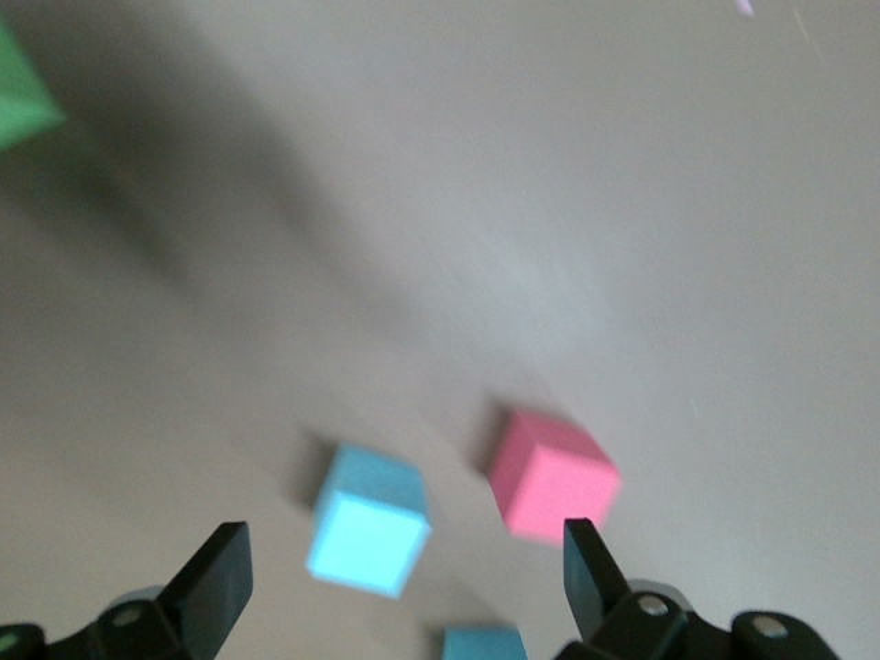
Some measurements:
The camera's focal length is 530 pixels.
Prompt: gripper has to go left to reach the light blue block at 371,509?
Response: Yes

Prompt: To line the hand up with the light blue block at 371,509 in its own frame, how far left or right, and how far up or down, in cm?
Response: left by 3.1, then down by 6.6

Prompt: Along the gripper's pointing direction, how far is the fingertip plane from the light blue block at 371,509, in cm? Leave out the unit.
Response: 15.2

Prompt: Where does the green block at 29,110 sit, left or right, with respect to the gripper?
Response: left

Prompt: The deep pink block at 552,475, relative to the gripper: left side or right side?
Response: right

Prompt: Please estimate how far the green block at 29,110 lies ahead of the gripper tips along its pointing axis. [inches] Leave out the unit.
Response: 3.9

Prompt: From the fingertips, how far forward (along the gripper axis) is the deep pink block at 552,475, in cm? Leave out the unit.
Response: 16.7

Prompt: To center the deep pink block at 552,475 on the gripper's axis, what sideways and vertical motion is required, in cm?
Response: right by 8.1, then down by 5.0

